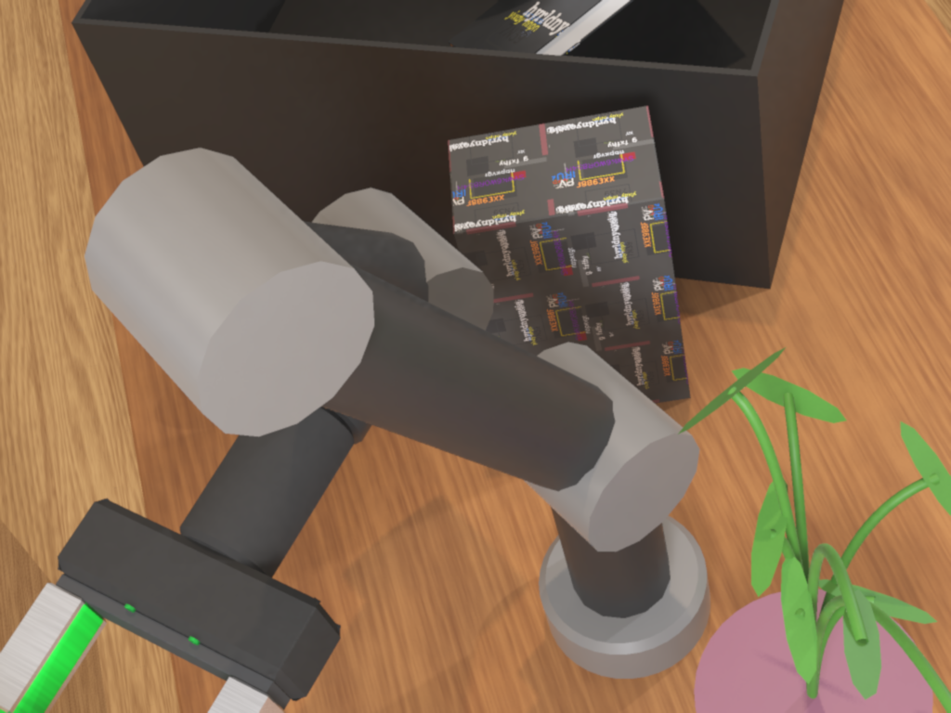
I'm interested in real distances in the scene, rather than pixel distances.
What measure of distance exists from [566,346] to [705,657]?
150 mm

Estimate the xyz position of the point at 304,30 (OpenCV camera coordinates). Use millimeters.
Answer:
(-122, -233, 1148)

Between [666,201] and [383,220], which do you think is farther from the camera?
[666,201]

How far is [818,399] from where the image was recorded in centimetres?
59.7

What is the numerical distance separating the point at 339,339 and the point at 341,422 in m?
0.194

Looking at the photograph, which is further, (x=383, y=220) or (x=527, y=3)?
(x=527, y=3)

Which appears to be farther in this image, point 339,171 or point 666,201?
point 339,171

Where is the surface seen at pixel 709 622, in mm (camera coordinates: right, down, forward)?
(119, 135, 816)

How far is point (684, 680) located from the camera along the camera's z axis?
0.800 meters

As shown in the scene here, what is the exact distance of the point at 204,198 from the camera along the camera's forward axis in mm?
493

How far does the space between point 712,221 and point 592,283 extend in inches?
4.73

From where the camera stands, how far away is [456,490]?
89.2 cm

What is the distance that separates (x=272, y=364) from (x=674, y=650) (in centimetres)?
37.0

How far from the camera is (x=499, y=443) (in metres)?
0.618

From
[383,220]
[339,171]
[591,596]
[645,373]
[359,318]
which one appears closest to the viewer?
[359,318]

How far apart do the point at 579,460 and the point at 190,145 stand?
43.3 centimetres

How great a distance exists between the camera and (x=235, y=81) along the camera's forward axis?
0.929 meters

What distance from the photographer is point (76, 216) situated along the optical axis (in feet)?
7.948

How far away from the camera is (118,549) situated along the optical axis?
0.676 metres

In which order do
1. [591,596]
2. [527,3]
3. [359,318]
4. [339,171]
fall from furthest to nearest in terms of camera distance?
1. [527,3]
2. [339,171]
3. [591,596]
4. [359,318]

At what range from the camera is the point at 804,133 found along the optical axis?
0.981 metres

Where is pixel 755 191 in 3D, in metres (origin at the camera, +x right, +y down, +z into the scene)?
(0.152, -0.090, 0.872)

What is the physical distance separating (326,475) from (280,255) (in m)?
0.231
